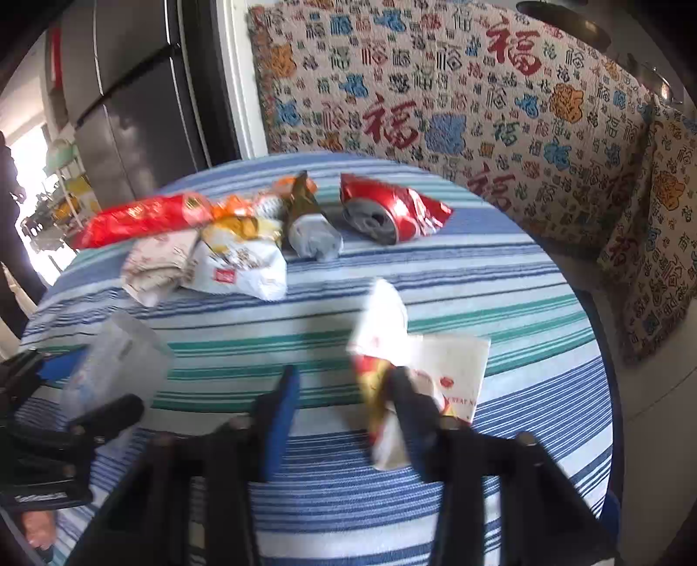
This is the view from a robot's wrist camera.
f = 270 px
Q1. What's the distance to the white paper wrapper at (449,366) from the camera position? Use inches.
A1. 5.0

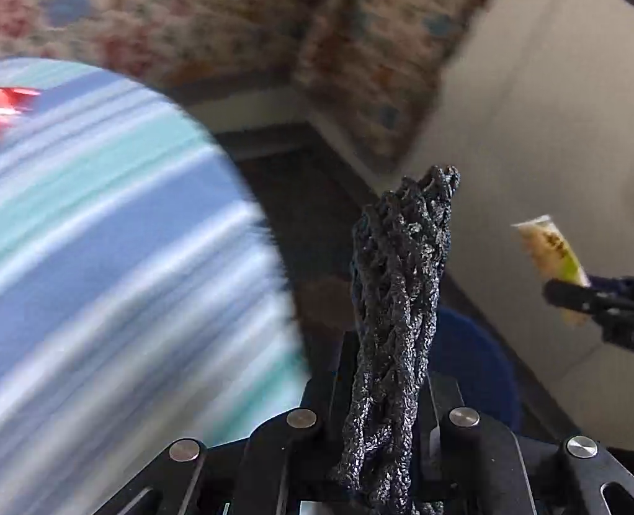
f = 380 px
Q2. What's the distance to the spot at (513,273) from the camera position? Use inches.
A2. 25.3

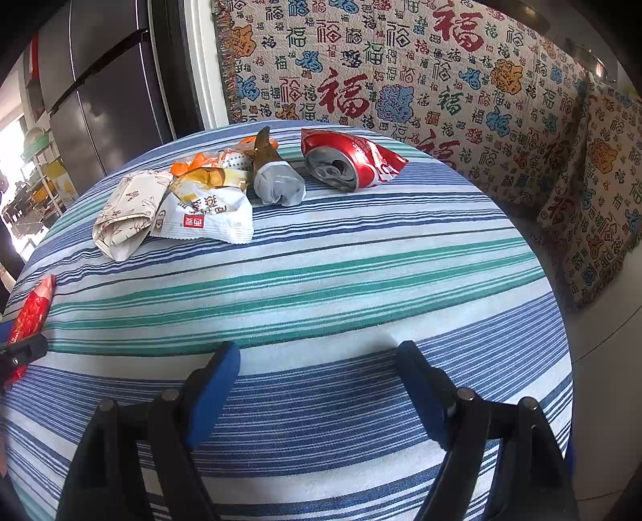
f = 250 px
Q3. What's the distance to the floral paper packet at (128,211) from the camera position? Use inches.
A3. 5.6

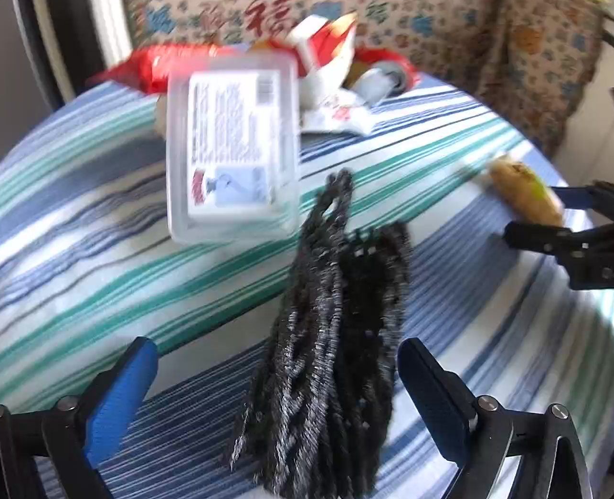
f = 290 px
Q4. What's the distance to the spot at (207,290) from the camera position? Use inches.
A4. 5.1

